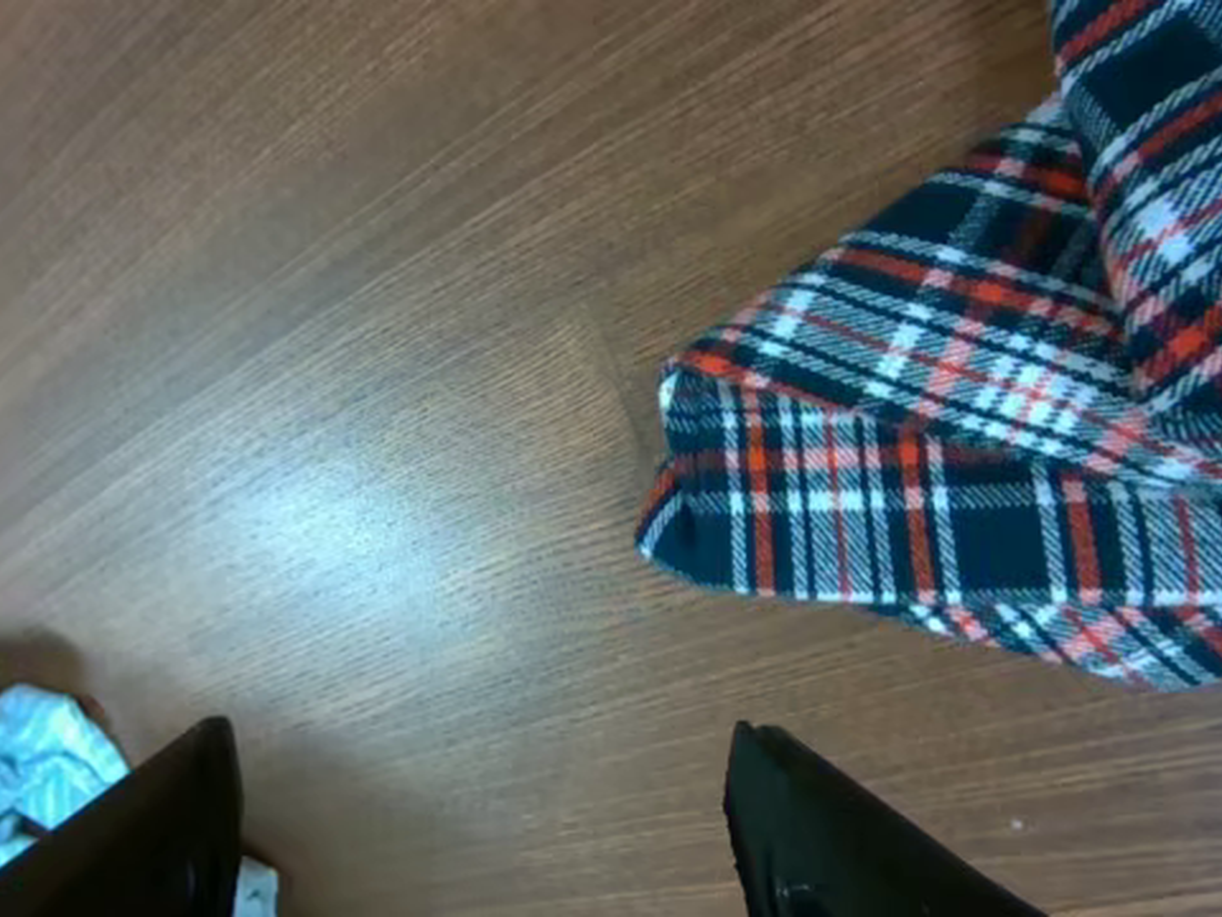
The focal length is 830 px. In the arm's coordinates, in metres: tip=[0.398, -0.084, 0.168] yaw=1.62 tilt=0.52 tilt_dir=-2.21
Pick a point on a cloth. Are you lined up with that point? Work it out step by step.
Cloth: pixel (996, 421)
Spot straight below the gripper: (720, 535)
Gap right in the picture ~ 0.064 m
Gap up in the picture ~ 0.034 m
Picture right, in the arm's axes = (cos(yaw), sin(yaw)) = (cos(1.62), sin(1.62)) = (-0.049, 0.999)
Picture up, in the arm's axes = (-sin(yaw), cos(yaw)) = (-0.999, -0.049)
Move = gap right * picture right + gap up * picture up = 0.064 * (-0.049, 0.999) + 0.034 * (-0.999, -0.049) = (-0.037, 0.062) m
New position = tip + move = (0.398, -0.084) + (-0.037, 0.062) = (0.361, -0.022) m
Length of the move = sqrt((-0.037)**2 + 0.062**2) = 0.072 m
Lined up (within 0.02 m)? 0.072 >= 0.02, so no
